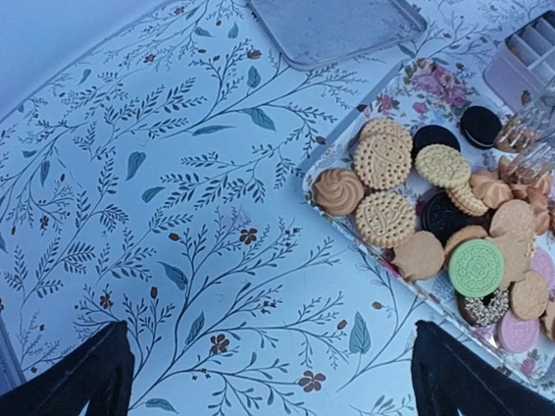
I want a half-size crop that includes the green cookie. Which half do I discard, right or left? Answer: left
Pushed sideways the short way to the frame's border, which border does the green cookie hit, left or right? Answer: right
